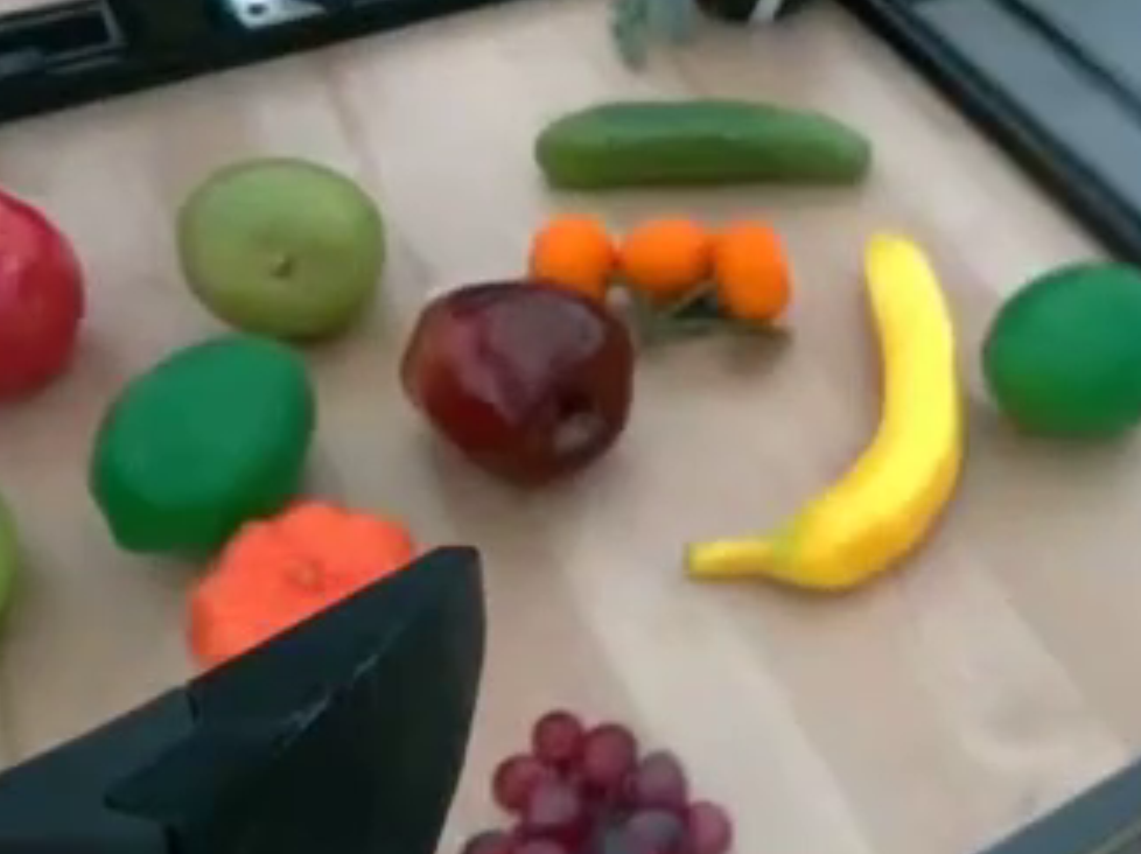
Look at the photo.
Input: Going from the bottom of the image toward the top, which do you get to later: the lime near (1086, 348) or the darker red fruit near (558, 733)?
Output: the lime
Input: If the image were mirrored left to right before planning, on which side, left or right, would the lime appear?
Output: left
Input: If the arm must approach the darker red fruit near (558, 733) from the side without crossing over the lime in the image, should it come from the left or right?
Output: left
